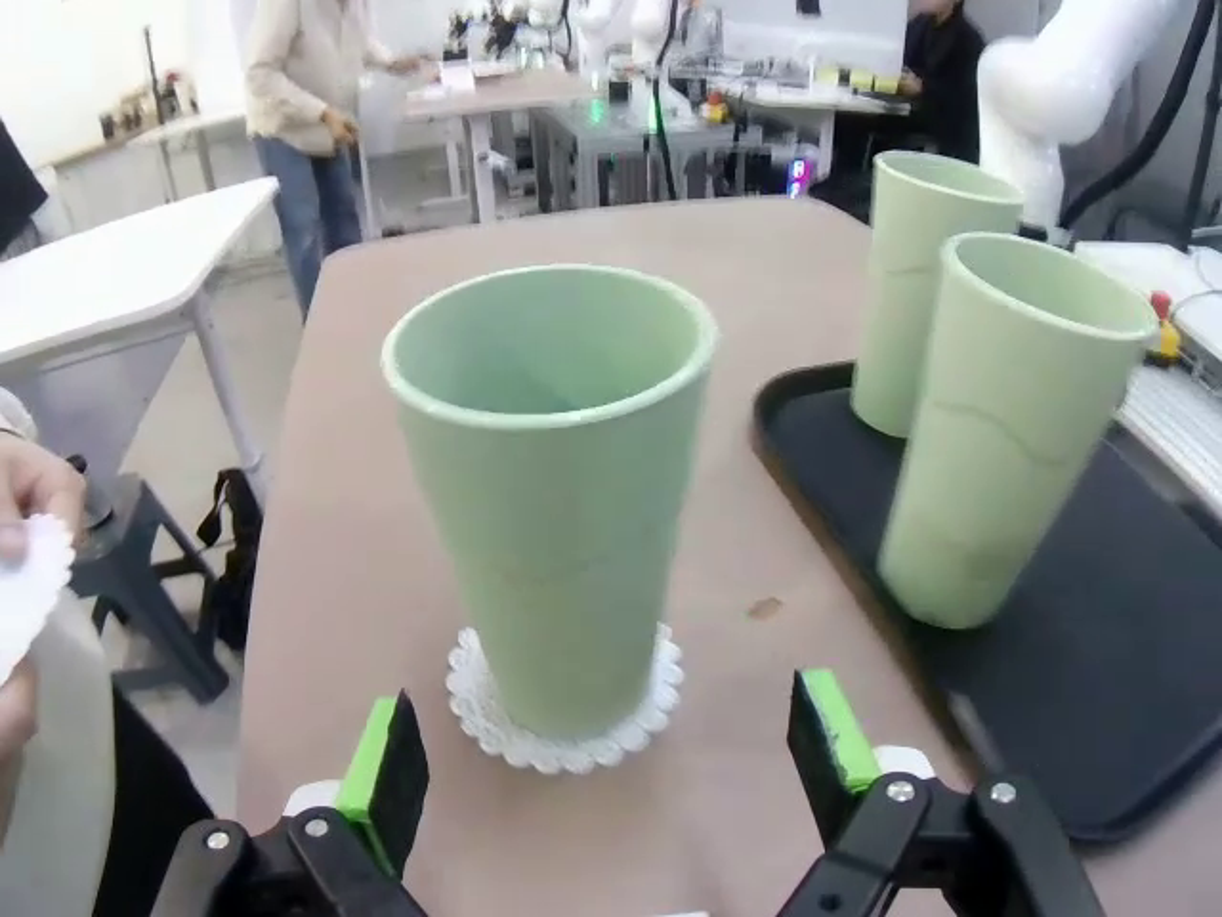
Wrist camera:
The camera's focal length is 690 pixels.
Would you mind estimating how wide the cup at pixel (545, 383) is? Measure in inches. -> 2.8 inches
I'd like to know which is nearer the camera: the cup at pixel (545, 383) or the lacy white coaster at pixel (472, 688). -> The cup
How long is the cup at pixel (545, 383)? Measure in inches. -> 5.3 inches
How far apart are the black tray at pixel (1089, 692) and the lacy white coaster at pixel (472, 688) in real space, point to point? Measure in inches. -> 10.8 inches
Depth estimate for the black tray, please. Measure in inches. -> 9.8 inches
